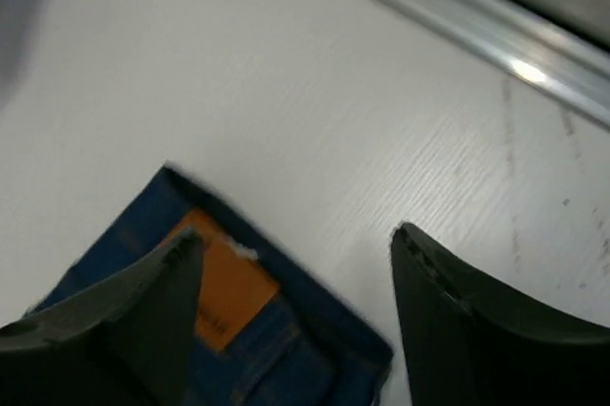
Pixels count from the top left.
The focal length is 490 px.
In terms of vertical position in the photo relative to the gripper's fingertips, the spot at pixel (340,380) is further down.
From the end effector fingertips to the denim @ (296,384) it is 151mm.
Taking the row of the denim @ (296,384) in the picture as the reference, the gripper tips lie above it.
